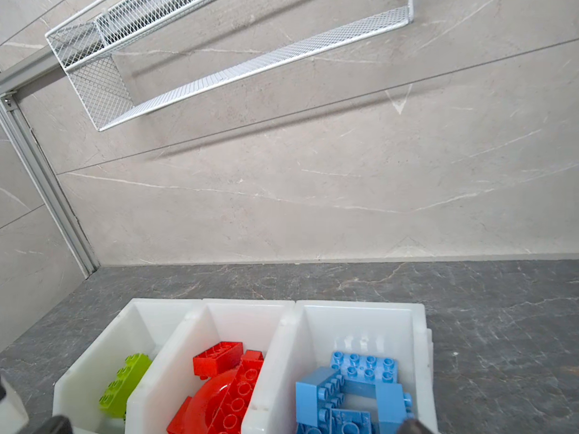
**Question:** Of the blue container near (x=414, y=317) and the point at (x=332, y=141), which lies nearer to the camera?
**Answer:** the blue container near (x=414, y=317)

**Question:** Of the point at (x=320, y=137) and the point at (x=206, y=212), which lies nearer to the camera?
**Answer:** the point at (x=320, y=137)

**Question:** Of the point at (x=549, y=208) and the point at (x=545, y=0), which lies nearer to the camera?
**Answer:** the point at (x=545, y=0)

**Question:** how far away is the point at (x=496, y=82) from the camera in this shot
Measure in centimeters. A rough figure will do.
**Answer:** 43 centimeters

